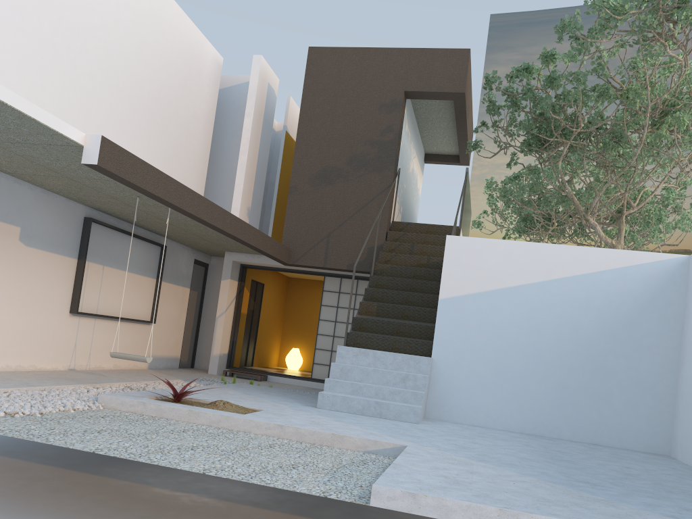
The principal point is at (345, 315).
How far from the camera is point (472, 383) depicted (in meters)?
7.11

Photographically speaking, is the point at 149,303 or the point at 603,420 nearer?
the point at 603,420

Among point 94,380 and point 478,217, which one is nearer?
point 94,380

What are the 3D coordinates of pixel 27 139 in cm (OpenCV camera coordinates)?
(-272, -150, 508)

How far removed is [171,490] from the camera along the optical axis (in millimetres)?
5372

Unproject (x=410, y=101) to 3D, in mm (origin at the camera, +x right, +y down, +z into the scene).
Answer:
(1139, -3779, 10526)

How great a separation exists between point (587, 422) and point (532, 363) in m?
0.88

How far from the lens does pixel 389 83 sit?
32.3 ft

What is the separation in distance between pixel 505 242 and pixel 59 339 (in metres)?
5.75

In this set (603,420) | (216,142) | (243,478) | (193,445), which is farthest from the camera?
(216,142)

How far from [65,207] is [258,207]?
437cm

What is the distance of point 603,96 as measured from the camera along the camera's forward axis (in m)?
7.73

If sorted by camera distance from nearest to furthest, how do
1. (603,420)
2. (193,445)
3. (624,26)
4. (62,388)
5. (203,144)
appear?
(193,445) → (62,388) → (603,420) → (203,144) → (624,26)

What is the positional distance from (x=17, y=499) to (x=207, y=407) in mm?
1702

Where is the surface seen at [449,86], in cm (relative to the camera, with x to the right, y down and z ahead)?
(167, -370, 963)

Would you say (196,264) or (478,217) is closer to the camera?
(196,264)

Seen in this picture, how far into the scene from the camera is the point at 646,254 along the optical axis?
6.80m

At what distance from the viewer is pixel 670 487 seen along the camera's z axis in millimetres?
4459

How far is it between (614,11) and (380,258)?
4360 mm

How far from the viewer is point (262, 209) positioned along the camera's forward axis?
13.8 meters

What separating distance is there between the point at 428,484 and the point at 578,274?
4395 millimetres

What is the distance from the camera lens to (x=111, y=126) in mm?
8191

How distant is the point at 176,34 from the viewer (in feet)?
31.2
